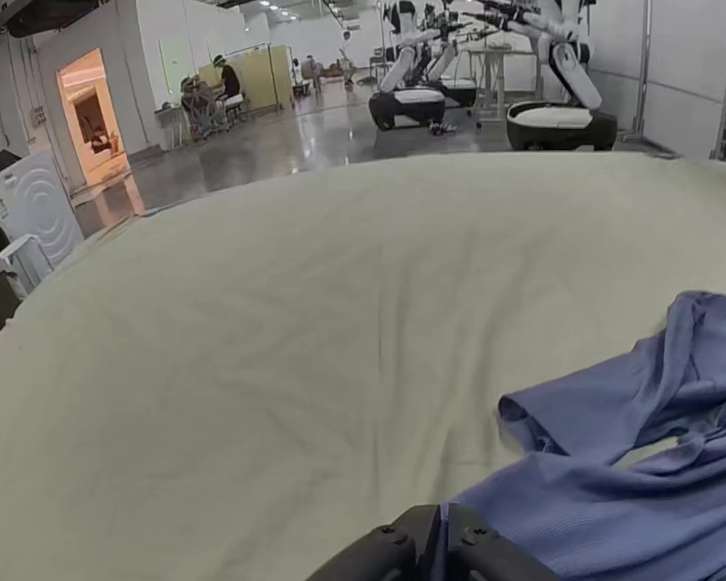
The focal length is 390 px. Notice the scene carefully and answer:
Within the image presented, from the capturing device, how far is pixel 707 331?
0.248 meters

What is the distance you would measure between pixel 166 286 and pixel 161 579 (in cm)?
43.5

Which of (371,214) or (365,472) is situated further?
(371,214)

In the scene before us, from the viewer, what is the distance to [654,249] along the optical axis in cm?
41.2

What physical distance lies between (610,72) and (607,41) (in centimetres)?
32.4

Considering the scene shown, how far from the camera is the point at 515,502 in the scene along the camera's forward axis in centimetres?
14.9

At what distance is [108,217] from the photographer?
11.322ft

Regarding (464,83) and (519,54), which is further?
(464,83)

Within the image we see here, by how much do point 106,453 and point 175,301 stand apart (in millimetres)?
245

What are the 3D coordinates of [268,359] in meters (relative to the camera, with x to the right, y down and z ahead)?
(-0.091, 0.062, 0.359)

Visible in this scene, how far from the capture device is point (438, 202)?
0.621 m

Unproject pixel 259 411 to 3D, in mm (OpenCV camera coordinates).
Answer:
(-88, 97, 305)

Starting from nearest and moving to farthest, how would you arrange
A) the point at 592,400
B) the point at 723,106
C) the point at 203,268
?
the point at 592,400 < the point at 203,268 < the point at 723,106

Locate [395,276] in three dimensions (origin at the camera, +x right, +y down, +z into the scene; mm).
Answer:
(36, -16, 443)

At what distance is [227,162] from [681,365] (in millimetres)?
4515

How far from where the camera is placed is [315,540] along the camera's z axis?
0.203 meters

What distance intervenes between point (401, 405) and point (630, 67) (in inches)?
150.17

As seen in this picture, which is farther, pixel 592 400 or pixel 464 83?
pixel 464 83

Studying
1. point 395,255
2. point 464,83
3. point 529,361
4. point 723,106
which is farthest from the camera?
point 464,83

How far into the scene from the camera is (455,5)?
3968mm

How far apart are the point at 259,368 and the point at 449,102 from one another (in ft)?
15.764

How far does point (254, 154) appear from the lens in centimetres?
410.7

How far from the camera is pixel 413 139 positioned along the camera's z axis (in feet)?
10.702
